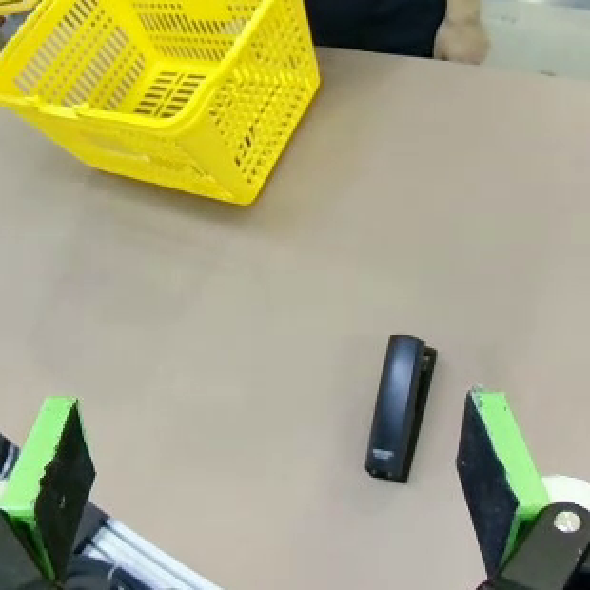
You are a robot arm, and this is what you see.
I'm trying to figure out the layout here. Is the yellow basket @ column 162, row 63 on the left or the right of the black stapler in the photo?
left

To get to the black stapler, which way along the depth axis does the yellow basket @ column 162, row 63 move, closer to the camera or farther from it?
closer

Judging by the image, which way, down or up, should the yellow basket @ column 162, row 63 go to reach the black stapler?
down

